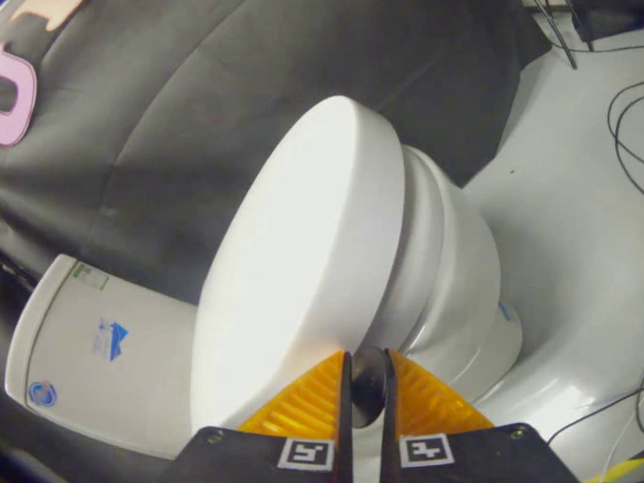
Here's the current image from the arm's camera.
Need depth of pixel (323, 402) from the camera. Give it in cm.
9.8 cm
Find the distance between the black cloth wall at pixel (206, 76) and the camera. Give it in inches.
19.2 in
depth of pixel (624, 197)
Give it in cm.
31.2 cm
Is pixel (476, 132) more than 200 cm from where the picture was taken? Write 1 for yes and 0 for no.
0
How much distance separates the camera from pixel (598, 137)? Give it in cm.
38.5 cm
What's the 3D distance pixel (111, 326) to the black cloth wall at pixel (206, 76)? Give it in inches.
20.9 in
